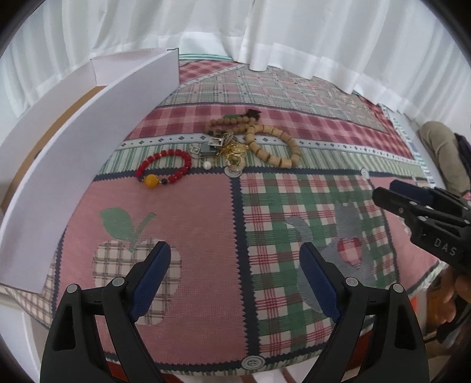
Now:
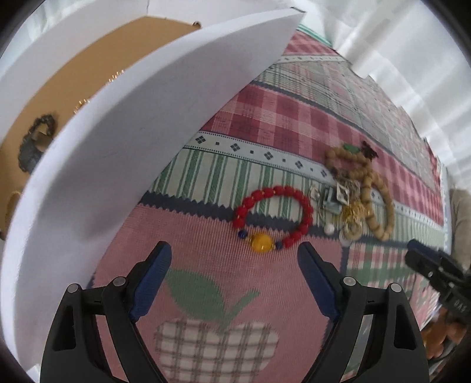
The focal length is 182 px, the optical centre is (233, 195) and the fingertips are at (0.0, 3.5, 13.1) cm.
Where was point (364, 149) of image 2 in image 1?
[248, 113]
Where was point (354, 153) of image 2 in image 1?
[233, 118]
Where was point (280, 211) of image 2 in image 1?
[167, 164]
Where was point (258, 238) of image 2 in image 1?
[147, 178]
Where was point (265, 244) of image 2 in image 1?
[151, 180]
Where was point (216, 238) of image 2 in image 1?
[128, 186]
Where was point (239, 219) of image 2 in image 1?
[139, 172]
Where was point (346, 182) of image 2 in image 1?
[221, 135]
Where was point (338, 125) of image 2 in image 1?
[222, 107]
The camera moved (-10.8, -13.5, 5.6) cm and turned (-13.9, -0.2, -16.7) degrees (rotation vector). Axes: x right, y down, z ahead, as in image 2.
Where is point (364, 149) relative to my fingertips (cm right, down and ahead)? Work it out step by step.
Same point in image 1: (248, 113)
Lens distortion: noticeable, but triangulation still works here
Without the rotation = (248, 113) rotated by (13.9, 0.2, 16.7) degrees = (285, 62)
Parallax in y = 62 − 149 = -87 px
Pixels from centre = 62 − 195 = -133 px
Depth = (focal length × move down − pixels from centre × move ahead) / parallax = (182 × (-13.5) − (-133) × 5.6) / (-87) = (-2457 − (-744.8)) / (-87) = -1712.2 / (-87) = 19.7 cm
Right of the camera ≈ 18.0 cm
Down from the camera ≈ -6.3 cm
From the fingertips = (right, down, depth) − fingertips = (18.0, -6.3, 19.7) − (0.0, 3.5, 13.1) = (18.0, -9.8, 6.6) cm
Between the fingers? no
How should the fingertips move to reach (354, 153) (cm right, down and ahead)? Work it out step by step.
Same point in image 1: (233, 118)
Lens distortion: noticeable, but triangulation still works here
Without the rotation = (233, 118) rotated by (13.9, 0.2, 16.7) degrees = (266, 63)
Parallax in y = 63 − 153 = -90 px
Pixels from centre = 63 − 195 = -132 px
Depth = (focal length × move down − pixels from centre × move ahead) / parallax = (182 × (-13.5) − (-132) × 5.6) / (-90) = (-2457 − (-739.2)) / (-90) = -1717.8 / (-90) = 19.1 cm
Right of the camera ≈ 15.5 cm
Down from the camera ≈ -5.3 cm
From the fingertips = (right, down, depth) − fingertips = (15.5, -5.3, 19.1) − (0.0, 3.5, 13.1) = (15.5, -8.8, 6.0) cm
Between the fingers? no
